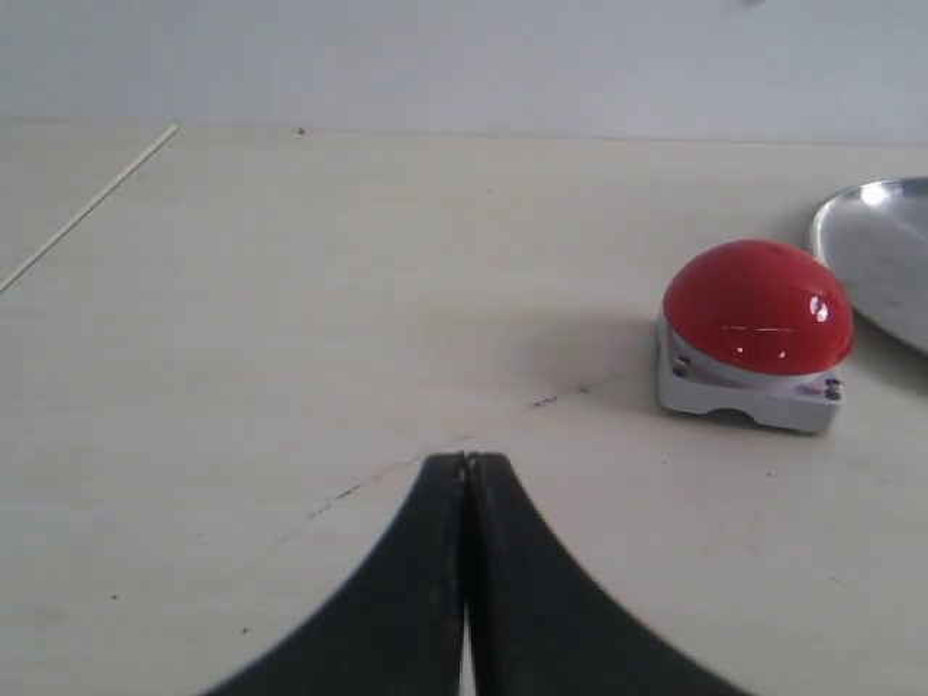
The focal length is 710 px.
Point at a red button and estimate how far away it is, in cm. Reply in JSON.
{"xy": [757, 308], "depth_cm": 34.1}
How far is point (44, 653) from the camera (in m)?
0.275
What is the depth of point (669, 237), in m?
0.517
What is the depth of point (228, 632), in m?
0.281
